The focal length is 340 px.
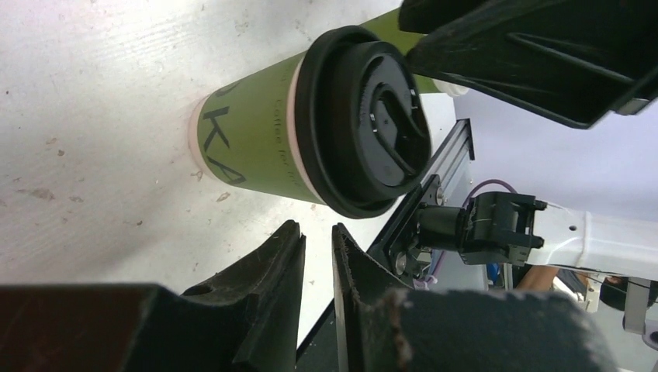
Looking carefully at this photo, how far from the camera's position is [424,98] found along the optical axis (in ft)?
1.641

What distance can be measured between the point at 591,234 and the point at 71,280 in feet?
1.466

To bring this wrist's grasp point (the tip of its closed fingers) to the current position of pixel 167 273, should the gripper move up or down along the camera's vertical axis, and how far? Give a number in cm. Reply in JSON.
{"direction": "down", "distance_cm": 3.2}

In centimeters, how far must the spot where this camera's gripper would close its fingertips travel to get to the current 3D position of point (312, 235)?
15.7

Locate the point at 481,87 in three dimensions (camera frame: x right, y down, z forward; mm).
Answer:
(66, -44, 142)

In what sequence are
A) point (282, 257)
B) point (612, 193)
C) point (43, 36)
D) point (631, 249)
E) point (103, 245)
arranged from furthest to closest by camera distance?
point (612, 193) → point (631, 249) → point (103, 245) → point (43, 36) → point (282, 257)

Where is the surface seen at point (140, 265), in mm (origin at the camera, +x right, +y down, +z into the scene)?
(-104, 42, 185)

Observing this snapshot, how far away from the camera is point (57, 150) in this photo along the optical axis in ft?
0.504

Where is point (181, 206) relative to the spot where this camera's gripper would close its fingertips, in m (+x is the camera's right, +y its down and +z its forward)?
(-0.084, -0.007, 0.054)

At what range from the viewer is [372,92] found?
5.29 inches

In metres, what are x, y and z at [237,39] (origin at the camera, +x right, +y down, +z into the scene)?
(-0.062, -0.104, 0.231)

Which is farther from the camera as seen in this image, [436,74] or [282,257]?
[436,74]

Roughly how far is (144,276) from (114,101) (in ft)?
0.315

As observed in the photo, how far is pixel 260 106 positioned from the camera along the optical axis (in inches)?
5.94

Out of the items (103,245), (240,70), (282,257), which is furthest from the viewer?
(240,70)

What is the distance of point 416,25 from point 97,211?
18.1 centimetres

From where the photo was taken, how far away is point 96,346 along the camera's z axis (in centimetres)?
3.0

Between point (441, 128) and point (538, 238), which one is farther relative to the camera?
point (441, 128)

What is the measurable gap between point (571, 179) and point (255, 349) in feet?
2.438

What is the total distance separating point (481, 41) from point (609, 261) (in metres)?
0.347

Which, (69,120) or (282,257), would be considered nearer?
(282,257)

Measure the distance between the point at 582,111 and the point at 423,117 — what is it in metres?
0.066

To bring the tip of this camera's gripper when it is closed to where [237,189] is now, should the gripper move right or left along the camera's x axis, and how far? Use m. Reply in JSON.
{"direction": "left", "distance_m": 0.058}

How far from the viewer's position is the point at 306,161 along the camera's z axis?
13.5 centimetres

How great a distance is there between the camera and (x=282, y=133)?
0.139m

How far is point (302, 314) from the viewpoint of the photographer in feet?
0.973

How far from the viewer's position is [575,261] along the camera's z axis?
36.1 cm
